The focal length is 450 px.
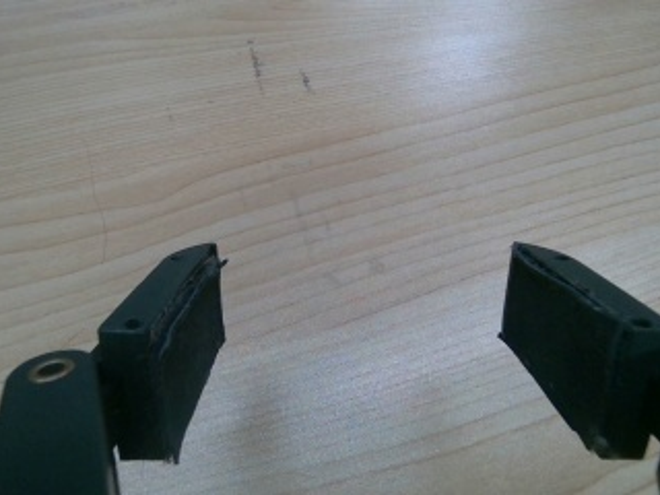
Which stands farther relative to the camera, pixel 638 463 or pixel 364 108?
pixel 364 108

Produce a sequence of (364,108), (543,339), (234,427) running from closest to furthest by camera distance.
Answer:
(543,339) < (234,427) < (364,108)

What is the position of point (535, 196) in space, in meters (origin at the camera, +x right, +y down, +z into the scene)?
(0.081, -0.020, 0.179)

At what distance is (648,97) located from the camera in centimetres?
20.8

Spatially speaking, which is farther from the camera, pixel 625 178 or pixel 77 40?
pixel 77 40

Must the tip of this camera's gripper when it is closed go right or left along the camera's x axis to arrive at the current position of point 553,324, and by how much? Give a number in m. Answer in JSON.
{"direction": "right", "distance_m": 0.035}

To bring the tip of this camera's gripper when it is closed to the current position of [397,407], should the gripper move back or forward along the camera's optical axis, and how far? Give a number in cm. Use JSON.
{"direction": "forward", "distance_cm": 2.3}

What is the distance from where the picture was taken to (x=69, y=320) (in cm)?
15.0

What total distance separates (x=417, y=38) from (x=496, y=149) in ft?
0.269

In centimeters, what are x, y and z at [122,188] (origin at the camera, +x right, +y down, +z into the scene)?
(-8.4, -2.4, 18.0)

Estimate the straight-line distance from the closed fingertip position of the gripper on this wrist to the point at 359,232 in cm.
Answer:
5.8

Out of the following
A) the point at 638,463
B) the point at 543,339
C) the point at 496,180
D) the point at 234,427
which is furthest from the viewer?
the point at 496,180

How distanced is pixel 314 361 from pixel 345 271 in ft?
0.114

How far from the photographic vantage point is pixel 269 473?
0.127 metres

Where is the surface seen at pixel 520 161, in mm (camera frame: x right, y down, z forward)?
(79, -36, 188)

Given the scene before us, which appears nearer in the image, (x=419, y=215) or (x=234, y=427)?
(x=234, y=427)

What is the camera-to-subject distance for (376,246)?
0.546 feet

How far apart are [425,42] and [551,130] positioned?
0.260 ft

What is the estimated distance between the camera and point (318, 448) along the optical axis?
5.13 inches

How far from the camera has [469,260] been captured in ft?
0.536

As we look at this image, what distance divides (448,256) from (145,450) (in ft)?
0.401

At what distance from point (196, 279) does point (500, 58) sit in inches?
7.98

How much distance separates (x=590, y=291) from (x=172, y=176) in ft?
0.515

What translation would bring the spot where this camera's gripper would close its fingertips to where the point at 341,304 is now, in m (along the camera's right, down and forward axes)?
(-0.003, 0.012, 0.041)

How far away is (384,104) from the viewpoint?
0.676ft

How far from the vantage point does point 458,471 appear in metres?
0.127

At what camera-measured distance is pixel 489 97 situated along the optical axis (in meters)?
0.209
